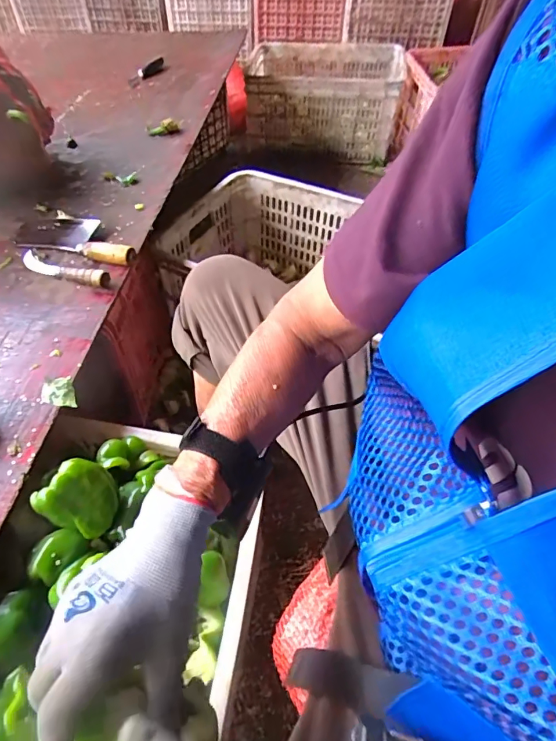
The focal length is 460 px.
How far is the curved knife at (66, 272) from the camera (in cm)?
72.1
